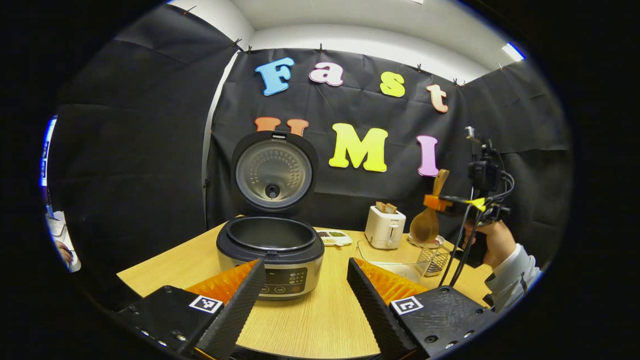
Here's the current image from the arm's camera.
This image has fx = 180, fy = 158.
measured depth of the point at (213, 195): 90.3 cm
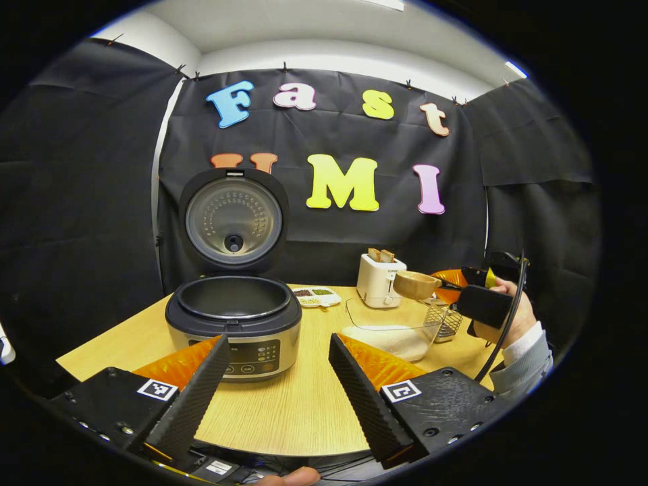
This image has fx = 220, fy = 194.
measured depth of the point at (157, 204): 77.4 cm
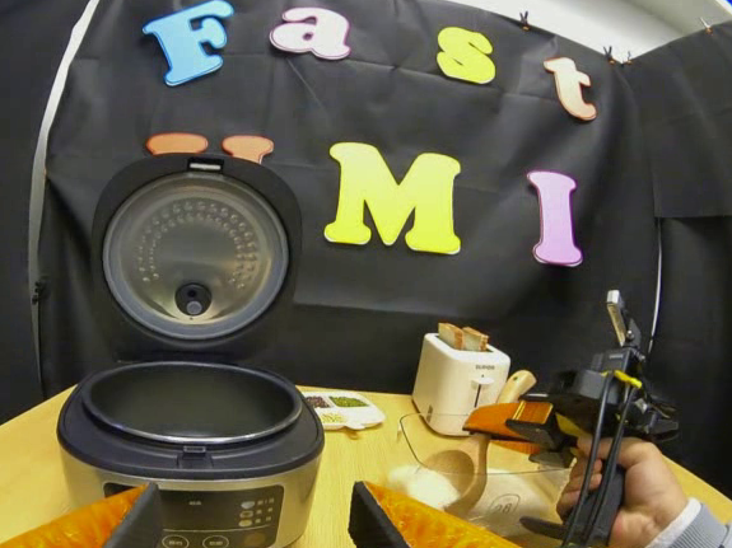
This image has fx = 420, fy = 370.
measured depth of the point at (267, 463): 23.5 cm
